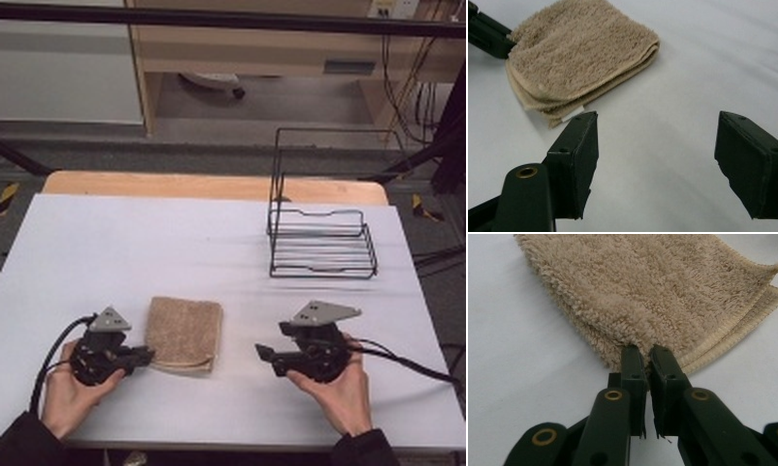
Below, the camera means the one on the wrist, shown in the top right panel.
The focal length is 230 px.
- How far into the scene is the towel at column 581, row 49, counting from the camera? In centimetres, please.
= 22.1
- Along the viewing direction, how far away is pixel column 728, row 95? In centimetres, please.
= 18.4
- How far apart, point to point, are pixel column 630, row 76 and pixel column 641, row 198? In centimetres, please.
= 10.6
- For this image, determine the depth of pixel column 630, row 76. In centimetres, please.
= 21.0
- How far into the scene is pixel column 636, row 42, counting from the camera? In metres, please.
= 0.217
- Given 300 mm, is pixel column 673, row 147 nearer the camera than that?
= yes
